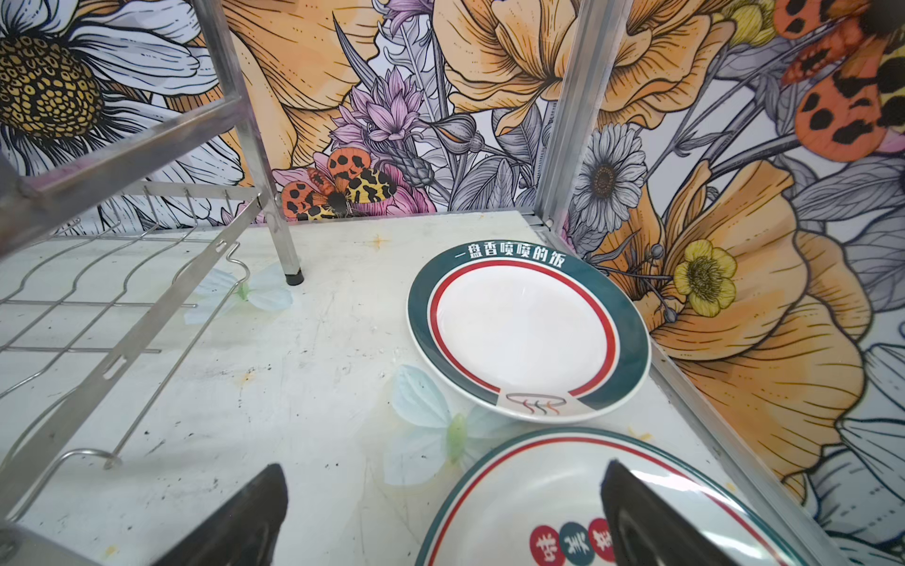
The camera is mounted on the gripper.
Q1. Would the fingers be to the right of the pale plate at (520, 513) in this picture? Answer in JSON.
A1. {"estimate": false}

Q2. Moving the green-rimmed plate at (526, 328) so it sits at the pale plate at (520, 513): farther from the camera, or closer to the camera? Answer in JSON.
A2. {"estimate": "closer"}

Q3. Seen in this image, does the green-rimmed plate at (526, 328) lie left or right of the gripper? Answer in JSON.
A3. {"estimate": "right"}

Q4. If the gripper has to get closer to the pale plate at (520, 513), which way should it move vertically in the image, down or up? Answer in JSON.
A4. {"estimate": "down"}

